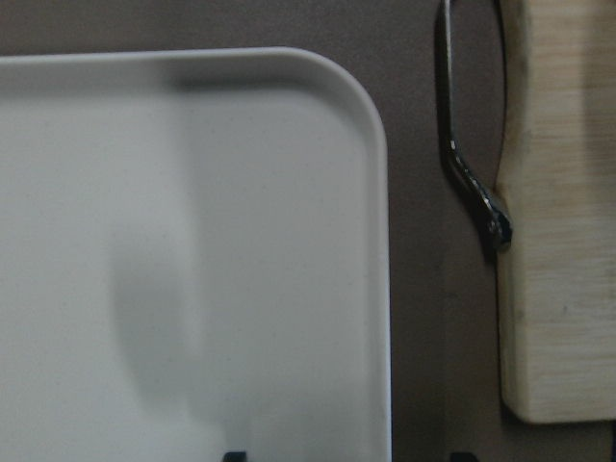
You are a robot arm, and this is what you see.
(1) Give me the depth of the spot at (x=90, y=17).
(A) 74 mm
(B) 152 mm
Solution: (B) 152 mm
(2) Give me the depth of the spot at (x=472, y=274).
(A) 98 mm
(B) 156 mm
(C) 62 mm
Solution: (B) 156 mm
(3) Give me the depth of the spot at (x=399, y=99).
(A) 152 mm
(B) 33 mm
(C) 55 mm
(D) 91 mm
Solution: (A) 152 mm
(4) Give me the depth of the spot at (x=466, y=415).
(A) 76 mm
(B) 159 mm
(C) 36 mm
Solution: (B) 159 mm
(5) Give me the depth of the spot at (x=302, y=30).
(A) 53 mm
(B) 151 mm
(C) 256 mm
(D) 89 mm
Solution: (B) 151 mm
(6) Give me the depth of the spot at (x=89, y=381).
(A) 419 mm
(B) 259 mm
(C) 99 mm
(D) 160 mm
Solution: (D) 160 mm
